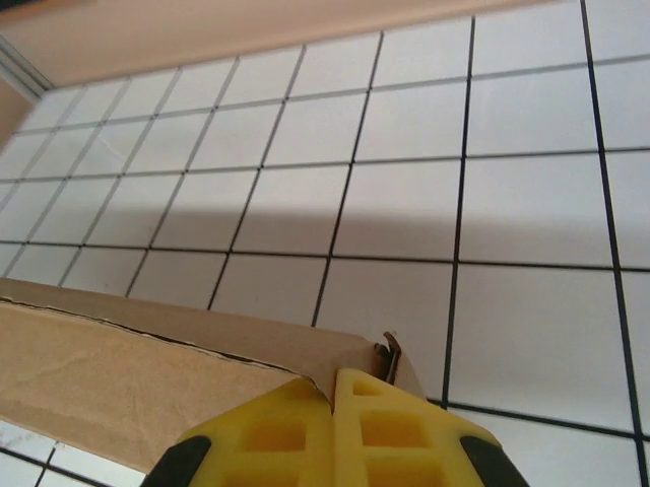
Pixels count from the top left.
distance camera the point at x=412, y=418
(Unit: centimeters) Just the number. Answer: 7.0
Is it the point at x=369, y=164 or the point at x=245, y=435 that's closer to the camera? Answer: point at x=245, y=435
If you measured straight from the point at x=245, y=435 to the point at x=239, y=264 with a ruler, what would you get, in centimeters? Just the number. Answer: 29.9
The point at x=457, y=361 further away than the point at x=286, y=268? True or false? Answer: false
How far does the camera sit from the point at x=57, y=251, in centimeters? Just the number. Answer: 45.6
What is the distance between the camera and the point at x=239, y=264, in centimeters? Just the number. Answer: 35.8
